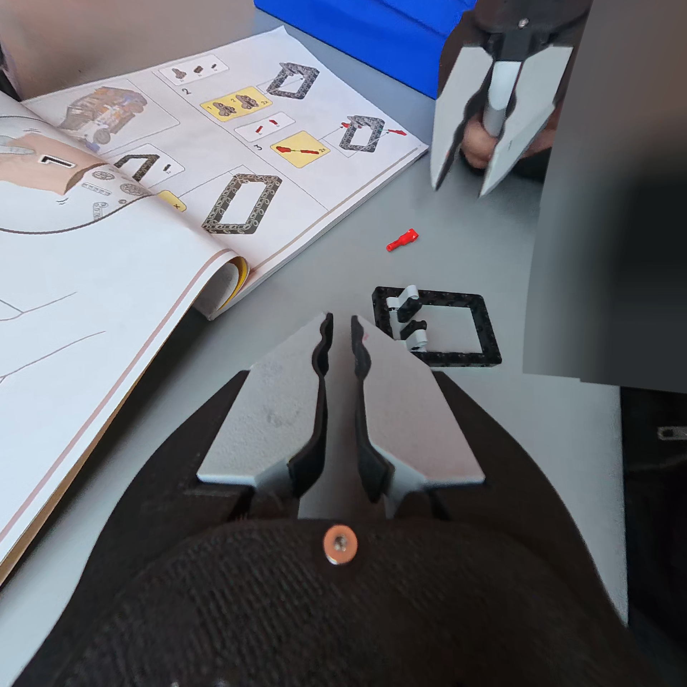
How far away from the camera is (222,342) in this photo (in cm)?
16.3

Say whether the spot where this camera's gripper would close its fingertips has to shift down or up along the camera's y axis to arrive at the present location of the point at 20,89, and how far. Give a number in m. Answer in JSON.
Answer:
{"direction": "up", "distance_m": 0.152}

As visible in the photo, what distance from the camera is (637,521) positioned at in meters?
0.19

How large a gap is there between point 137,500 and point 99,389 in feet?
0.25

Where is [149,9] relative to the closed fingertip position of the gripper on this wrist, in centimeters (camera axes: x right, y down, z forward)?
(-17.8, -29.2, 11.2)

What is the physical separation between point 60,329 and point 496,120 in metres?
0.32

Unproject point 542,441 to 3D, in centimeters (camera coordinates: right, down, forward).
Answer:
(13.2, 6.5, 19.1)

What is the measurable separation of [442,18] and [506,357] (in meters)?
0.33

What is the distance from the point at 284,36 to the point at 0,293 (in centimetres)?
34.5

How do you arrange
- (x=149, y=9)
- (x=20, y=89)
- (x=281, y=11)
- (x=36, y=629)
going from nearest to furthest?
(x=36, y=629) < (x=20, y=89) < (x=149, y=9) < (x=281, y=11)

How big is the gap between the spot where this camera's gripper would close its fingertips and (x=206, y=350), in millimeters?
78

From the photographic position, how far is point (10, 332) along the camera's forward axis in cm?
11.4

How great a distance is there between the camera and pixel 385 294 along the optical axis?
7.81 inches

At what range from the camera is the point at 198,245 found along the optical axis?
0.13 metres

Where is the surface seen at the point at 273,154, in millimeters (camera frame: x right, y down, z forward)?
(-55, -147, 225)

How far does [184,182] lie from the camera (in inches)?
7.58

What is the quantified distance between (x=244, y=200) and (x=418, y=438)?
0.20 metres

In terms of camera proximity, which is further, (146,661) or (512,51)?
(512,51)

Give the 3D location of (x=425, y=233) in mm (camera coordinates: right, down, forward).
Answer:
(69, -92, 242)

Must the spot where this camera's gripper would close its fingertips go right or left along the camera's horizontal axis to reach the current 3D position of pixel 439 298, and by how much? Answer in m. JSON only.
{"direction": "right", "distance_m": 0.070}

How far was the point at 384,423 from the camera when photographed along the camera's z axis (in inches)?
3.03

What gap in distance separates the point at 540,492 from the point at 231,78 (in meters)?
0.35

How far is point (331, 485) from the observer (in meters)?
0.15

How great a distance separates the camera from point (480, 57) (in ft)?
0.65

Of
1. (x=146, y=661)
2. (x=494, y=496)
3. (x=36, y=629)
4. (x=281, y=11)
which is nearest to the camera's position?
(x=146, y=661)

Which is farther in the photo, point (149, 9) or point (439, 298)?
point (149, 9)

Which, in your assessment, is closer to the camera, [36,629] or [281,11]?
[36,629]
